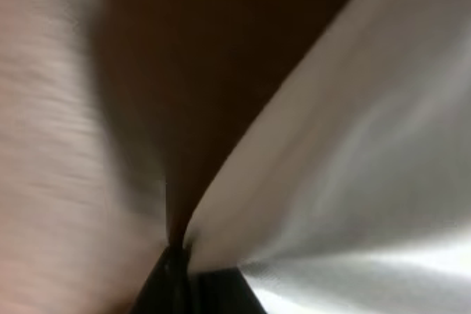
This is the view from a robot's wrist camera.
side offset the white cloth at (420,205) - 4 centimeters right
